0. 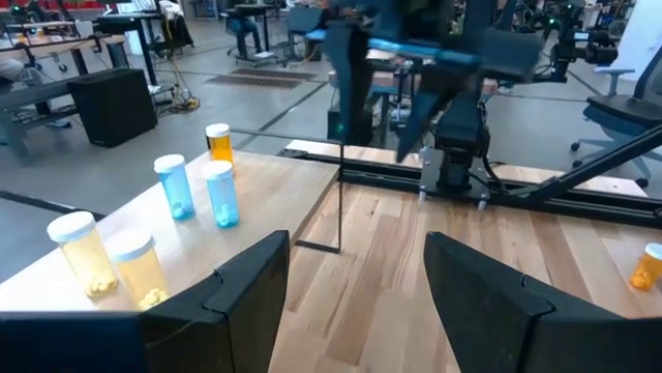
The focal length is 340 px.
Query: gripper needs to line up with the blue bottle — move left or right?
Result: left
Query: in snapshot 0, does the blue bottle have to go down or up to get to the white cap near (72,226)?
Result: down
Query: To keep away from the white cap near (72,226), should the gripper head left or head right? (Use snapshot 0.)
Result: right
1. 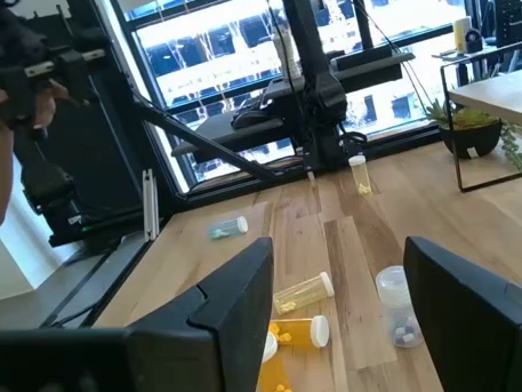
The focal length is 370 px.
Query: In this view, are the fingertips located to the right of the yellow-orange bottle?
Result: yep
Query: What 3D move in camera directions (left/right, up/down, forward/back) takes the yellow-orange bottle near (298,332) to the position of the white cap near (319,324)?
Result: right: 0.019m, up: 0.010m, back: 0.008m
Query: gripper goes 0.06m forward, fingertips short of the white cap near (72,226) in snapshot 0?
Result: yep
